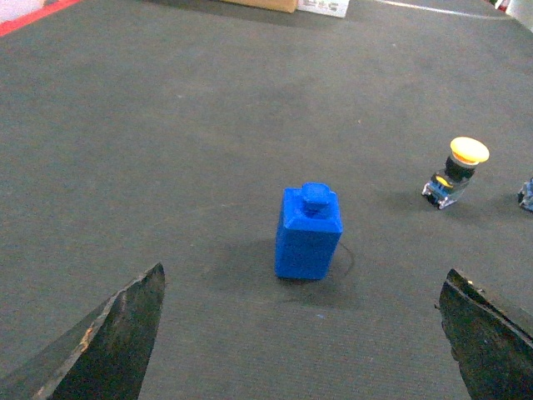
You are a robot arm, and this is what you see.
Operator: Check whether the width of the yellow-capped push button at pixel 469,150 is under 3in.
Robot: Yes.
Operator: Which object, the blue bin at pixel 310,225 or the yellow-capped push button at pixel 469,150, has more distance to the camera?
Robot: yellow-capped push button
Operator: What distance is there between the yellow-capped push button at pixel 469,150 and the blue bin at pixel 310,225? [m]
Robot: 0.216
